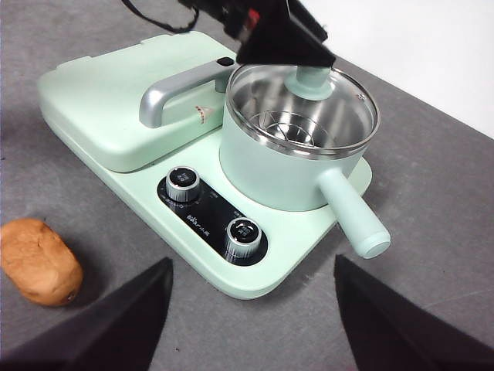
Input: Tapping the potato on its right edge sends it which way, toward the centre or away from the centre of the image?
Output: away from the centre
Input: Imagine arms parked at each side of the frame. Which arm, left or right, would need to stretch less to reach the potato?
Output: left
